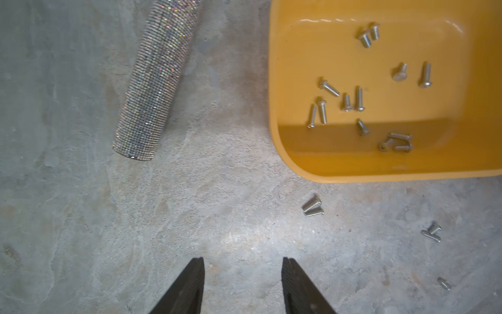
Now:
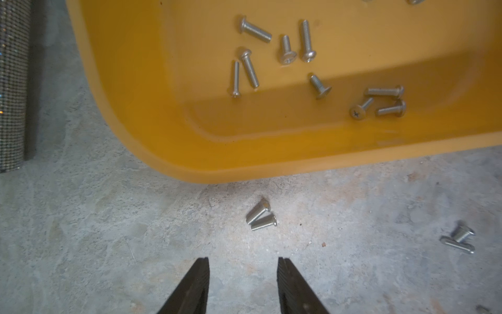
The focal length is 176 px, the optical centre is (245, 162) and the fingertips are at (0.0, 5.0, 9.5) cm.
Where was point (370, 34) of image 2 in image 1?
[396, 100]
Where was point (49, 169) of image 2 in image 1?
[167, 160]
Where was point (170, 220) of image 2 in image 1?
[249, 205]
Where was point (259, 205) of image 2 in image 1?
[312, 200]
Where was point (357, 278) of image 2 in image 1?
[368, 254]
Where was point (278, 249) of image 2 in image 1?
[320, 231]
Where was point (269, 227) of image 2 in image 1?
[317, 215]
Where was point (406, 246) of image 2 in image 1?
[400, 235]
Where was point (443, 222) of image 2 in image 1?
[424, 221]
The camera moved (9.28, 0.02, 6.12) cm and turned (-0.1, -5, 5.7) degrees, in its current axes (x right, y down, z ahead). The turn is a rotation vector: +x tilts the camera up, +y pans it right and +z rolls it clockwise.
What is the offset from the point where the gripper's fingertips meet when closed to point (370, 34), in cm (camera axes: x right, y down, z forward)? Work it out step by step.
Same point in image 1: (396, 100)
Lens distortion: small
Corrected for the turn = (396, 100) rotated by (0.1, 5, -5.7) degrees = (417, 78)
Disparity in x = 417 - 370 = 47 px
Pixels from centre = 417 - 245 = 172 px
Depth = (focal length * move right - pixels from centre * move ahead) / disparity = (176 * 9.28 - 172 * 6.12) / 47 = (1633.28 - 1052.64) / 47 = 580.64 / 47 = 12.4 cm
Right of the camera ≈ 8.9 cm
Down from the camera ≈ -8.6 cm
Offset = (right, down, depth) - fingertips = (8.9, -8.6, 12.4) - (0.0, 5.0, 9.5) = (8.9, -13.6, 2.9) cm
If I closed now, would that point be between the fingertips? no
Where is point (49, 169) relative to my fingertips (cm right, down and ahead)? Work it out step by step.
Same point in image 1: (167, 160)
Lens distortion: small
Corrected for the turn = (167, 160) rotated by (0.1, 5, -5.7) degrees = (185, 167)
Disparity in x = 185 - 49 = 136 px
Pixels from centre = 185 - 245 = -60 px
Depth = (focal length * move right - pixels from centre * move ahead) / disparity = (176 * 9.28 - (-60) * 6.12) / 136 = (1633.28 - (-367.2)) / 136 = 2000.48 / 136 = 14.7 cm
Right of the camera ≈ -16.5 cm
Down from the camera ≈ 0.5 cm
Offset = (right, down, depth) - fingertips = (-16.5, 0.5, 14.7) - (0.0, 5.0, 9.5) = (-16.5, -4.5, 5.2) cm
If I closed now, would that point be between the fingertips? no
